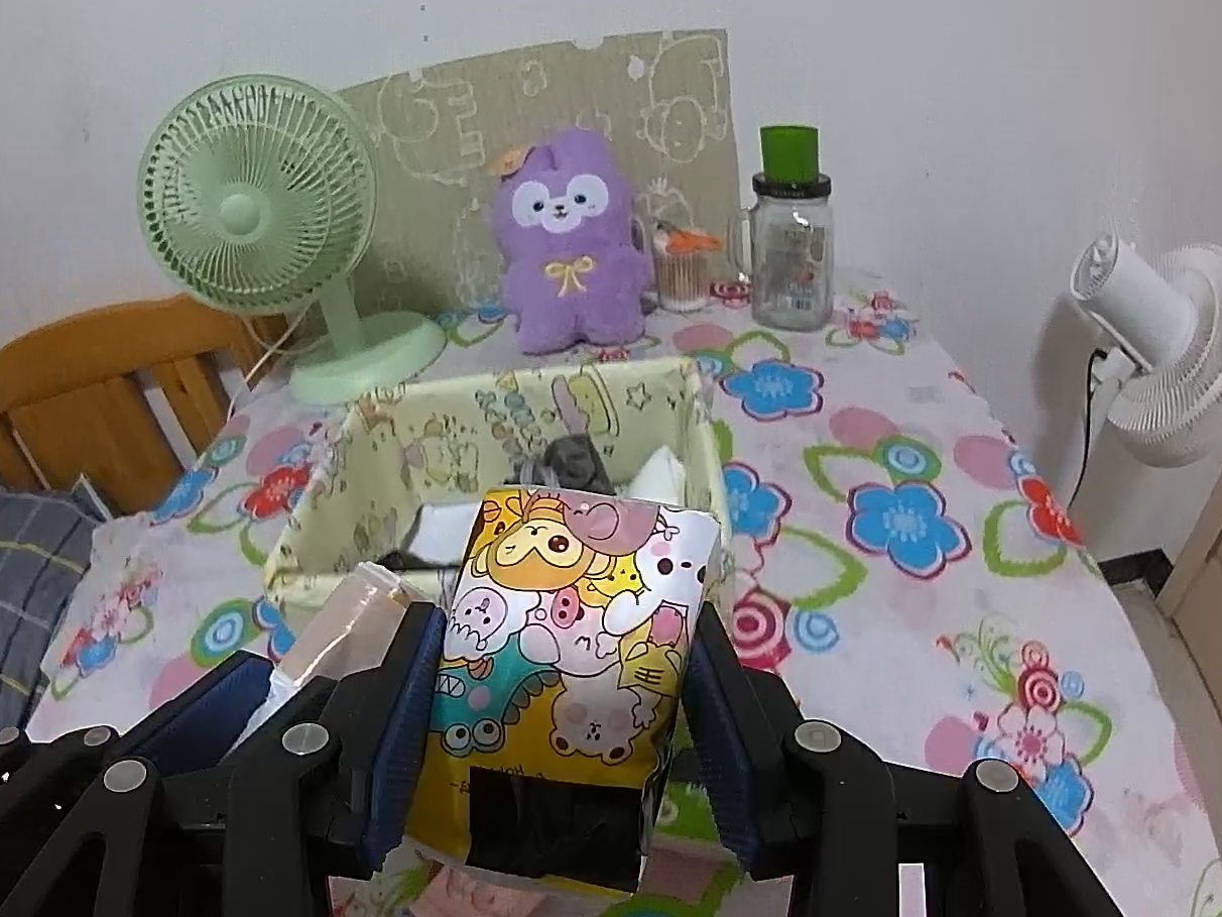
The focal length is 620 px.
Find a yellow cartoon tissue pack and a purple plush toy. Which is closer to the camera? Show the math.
Yellow cartoon tissue pack: at (578, 597), depth ≈ 10.9 cm
Purple plush toy: at (578, 278), depth ≈ 53.9 cm
Compare the depths: 10.9 < 53.9
Closer: yellow cartoon tissue pack
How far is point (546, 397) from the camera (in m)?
0.35
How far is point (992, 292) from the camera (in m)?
0.63
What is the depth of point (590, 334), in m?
0.56
